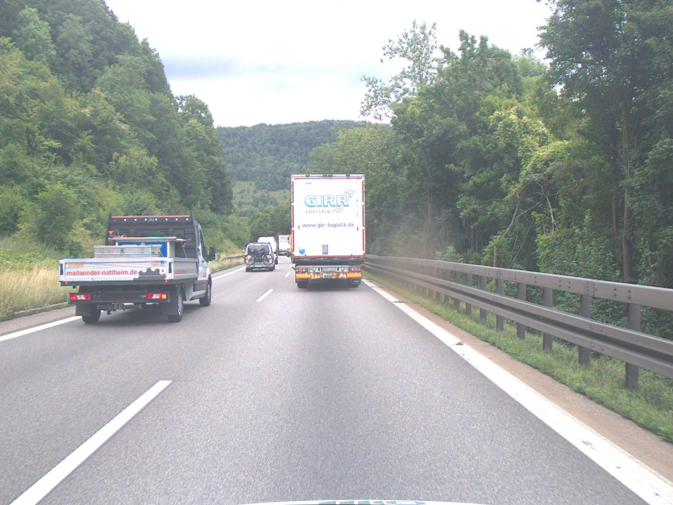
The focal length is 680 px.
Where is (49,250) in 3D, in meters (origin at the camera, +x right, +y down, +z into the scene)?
(-13.03, -0.10, 30.85)

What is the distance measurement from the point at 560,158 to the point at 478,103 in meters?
6.43

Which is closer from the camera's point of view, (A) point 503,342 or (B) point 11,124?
(A) point 503,342

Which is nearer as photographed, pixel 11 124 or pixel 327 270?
pixel 327 270

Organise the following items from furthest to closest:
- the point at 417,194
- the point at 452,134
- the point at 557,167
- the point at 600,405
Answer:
the point at 417,194, the point at 452,134, the point at 557,167, the point at 600,405

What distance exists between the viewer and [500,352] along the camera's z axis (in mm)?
10211

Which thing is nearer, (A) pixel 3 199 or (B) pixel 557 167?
(B) pixel 557 167

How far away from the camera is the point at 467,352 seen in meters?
10.1

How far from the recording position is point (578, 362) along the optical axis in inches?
355

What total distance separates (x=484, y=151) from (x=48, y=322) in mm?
22155

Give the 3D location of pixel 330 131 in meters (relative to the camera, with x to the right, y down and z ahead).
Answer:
(-0.50, -9.42, 55.73)

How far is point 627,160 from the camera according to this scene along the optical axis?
1731 centimetres

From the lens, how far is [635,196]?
18044 millimetres

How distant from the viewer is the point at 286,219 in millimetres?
22823

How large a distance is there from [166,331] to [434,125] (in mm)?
23765

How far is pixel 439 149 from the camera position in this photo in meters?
37.3

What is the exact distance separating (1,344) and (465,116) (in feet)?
96.3

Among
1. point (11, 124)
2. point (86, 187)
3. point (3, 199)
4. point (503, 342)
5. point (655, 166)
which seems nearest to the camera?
point (503, 342)

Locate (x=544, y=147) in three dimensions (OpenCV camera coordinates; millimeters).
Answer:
(9110, -4382, 29667)

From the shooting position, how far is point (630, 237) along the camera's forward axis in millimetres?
18021

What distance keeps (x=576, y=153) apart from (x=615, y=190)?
9.03ft

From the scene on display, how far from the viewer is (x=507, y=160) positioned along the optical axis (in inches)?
1181

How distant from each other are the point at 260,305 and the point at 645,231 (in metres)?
10.0
